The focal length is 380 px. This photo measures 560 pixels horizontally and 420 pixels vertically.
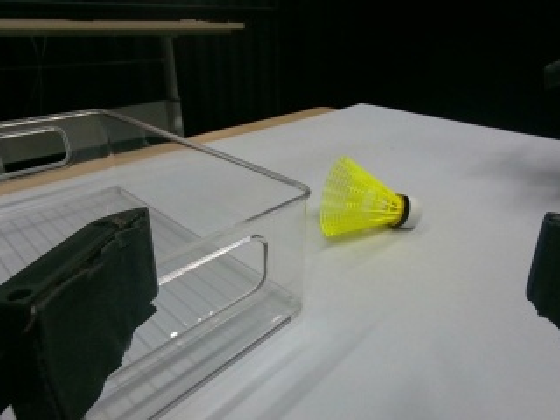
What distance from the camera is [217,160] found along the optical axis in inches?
9.78

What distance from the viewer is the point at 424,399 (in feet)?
0.568

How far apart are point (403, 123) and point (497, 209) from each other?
318mm

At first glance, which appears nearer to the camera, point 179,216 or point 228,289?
point 228,289

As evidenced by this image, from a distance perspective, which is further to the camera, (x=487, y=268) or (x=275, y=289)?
(x=487, y=268)

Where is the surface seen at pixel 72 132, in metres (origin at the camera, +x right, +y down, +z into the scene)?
(-0.183, -0.069, 0.348)

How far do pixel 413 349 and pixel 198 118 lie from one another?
2.123 metres

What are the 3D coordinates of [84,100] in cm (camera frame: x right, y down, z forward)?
(-95.7, -54.0, 193.4)

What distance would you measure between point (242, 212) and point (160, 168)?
0.105 metres

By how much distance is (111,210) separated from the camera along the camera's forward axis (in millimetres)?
345

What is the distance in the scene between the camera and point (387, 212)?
29.7cm

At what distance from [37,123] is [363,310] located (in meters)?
0.307

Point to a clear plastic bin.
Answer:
(202, 314)

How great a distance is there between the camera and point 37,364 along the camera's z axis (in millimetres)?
58

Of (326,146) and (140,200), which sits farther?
(326,146)

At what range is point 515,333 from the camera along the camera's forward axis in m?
0.209

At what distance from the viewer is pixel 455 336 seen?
0.207m

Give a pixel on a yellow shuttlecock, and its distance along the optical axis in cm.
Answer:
(363, 200), 29.1 cm

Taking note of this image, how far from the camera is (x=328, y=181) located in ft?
0.993
